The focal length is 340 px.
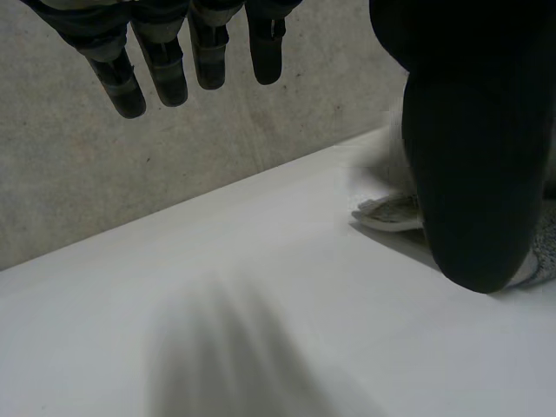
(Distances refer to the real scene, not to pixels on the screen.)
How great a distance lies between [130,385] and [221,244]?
0.658ft

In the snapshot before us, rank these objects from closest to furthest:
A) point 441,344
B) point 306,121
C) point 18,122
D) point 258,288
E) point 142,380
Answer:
1. point 441,344
2. point 142,380
3. point 258,288
4. point 18,122
5. point 306,121

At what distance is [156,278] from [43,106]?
1.327ft

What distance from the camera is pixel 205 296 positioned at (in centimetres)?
30.8

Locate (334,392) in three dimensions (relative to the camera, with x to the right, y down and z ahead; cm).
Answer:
(2.9, 9.7, 18.1)

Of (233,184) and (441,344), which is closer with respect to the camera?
(441,344)

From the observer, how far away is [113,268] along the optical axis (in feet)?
1.451

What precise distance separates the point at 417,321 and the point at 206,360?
0.462ft

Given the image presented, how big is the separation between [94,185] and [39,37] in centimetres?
24.7

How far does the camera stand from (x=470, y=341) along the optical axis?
0.612 ft

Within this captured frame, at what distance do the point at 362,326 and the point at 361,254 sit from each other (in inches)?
3.53

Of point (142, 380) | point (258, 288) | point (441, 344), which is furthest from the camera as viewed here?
point (258, 288)

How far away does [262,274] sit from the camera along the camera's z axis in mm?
315

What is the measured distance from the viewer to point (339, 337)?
0.708 ft

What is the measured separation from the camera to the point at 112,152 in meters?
0.617

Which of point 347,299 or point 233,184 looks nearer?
point 347,299

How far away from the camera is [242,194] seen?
1.985ft

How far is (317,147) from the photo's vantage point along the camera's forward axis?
2.529 ft

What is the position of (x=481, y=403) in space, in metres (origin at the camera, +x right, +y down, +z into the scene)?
(0.093, 0.088, 0.155)

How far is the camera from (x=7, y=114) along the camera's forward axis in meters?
0.547

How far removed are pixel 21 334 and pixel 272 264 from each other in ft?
0.883

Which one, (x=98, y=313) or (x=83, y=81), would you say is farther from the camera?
(x=83, y=81)

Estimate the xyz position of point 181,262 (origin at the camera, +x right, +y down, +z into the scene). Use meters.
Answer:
(-0.113, 0.060, 0.396)
